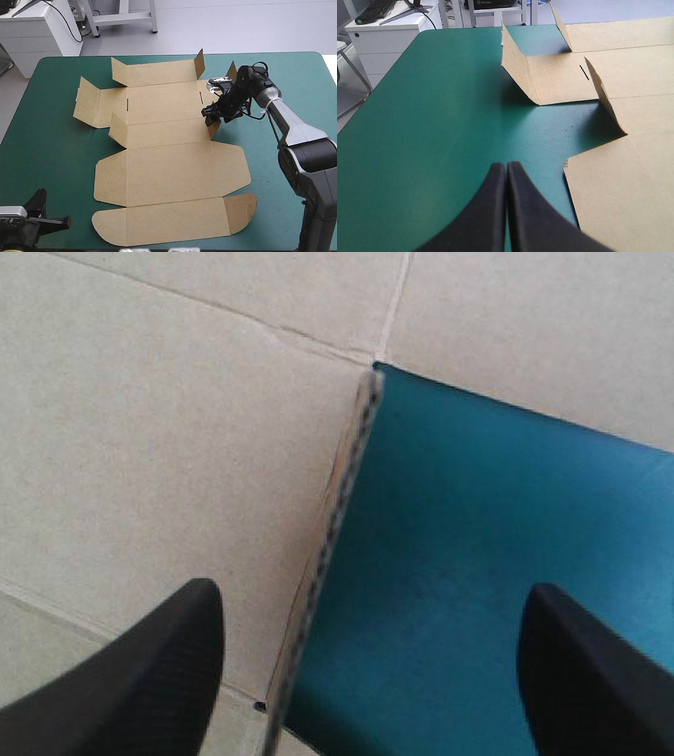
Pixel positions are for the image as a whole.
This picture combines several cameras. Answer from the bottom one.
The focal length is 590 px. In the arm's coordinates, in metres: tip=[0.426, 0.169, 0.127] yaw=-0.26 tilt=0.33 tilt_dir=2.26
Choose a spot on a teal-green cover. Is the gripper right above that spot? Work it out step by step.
Teal-green cover: at (486, 519)
Spot straight below the gripper: (408, 562)
Error right in the picture ≈ 0.020 m
Error up in the picture ≈ 0.014 m
Picture right, in the arm's axes = (cos(yaw), sin(yaw)) = (cos(-0.26), sin(-0.26)) = (0.966, -0.257)
Picture up, in the arm's axes = (-sin(yaw), cos(yaw)) = (0.257, 0.966)
Move = error right × picture right + error up × picture up = 0.020 × (0.966, -0.257) + 0.014 × (0.257, 0.966) = (0.023, 0.008) m
New position = tip + move = (0.426, 0.169) + (0.023, 0.008) = (0.449, 0.177) m
Distance to move = √(0.023² + 0.008²) = 0.024 m
Lined up (within 0.02 m)? 0.024 ≥ 0.02, so no
